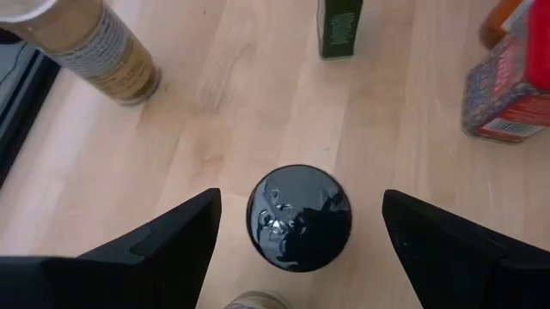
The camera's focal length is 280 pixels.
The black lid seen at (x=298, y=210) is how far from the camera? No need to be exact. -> 11 centimetres from the camera.
